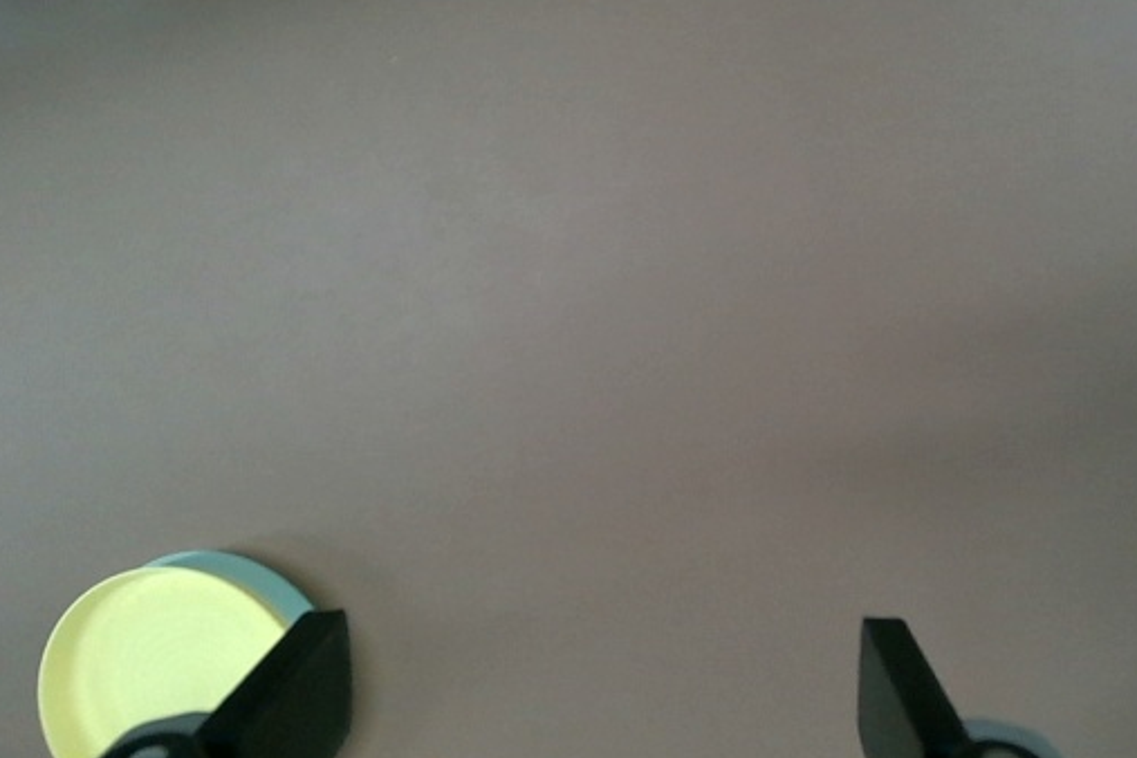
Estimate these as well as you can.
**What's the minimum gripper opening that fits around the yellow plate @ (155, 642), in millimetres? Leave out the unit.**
103

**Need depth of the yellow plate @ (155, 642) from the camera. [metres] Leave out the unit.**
0.577

